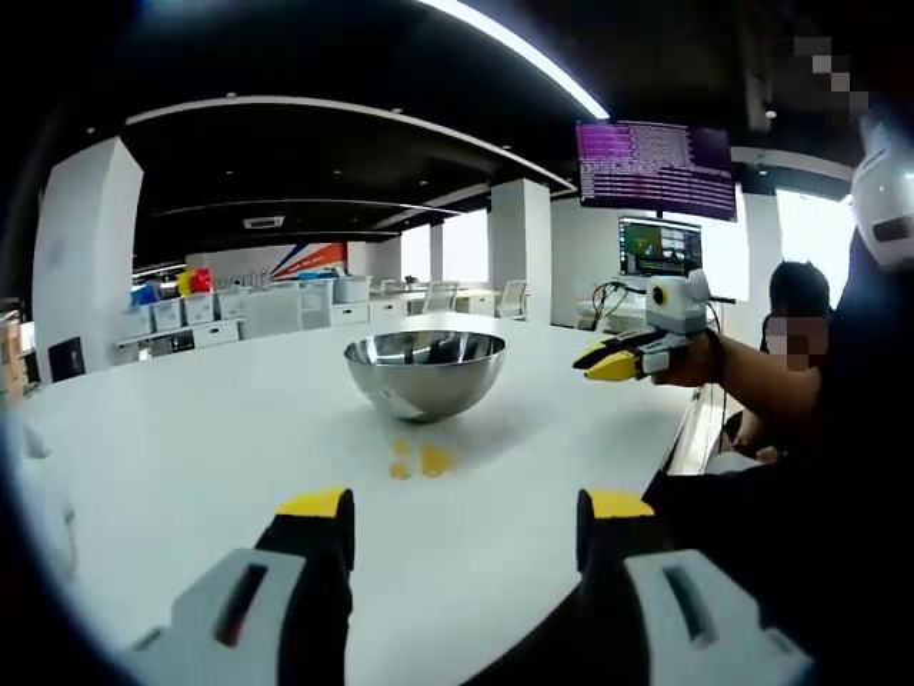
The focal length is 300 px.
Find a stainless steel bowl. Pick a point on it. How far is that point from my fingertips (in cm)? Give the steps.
Where the fingertips would meet: at (462, 465), depth ≈ 12.4 cm
Stainless steel bowl: at (420, 375), depth ≈ 28.3 cm
Forward = object depth - fingertip depth = 28.3 - 12.4 = 15.9 cm
Right of the fingertips ≈ -4.2 cm
Down from the fingertips ≈ -2.5 cm
Total distance = √(forward² + right² + down²) = √(15.9² + (-4.2)² + (-2.5)²) = 16.6 cm
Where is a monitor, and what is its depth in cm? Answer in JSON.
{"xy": [654, 246], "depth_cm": 88.5}
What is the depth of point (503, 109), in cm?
251.2
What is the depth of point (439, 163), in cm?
380.9
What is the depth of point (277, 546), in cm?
5.6
